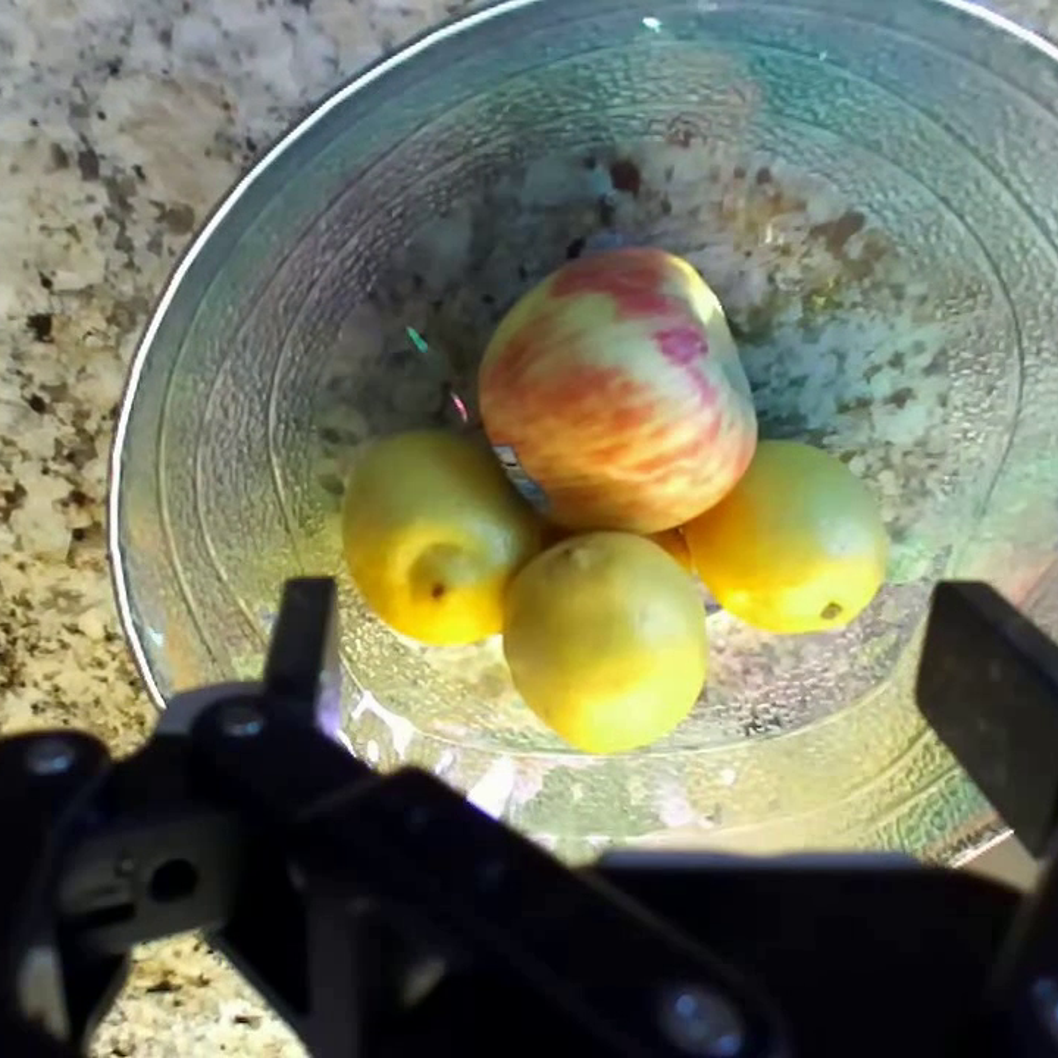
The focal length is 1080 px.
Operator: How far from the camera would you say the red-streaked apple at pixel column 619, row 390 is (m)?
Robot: It's roughly 0.278 metres from the lens.
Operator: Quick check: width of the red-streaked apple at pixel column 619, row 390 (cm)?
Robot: About 7.0 centimetres, judging by the image.
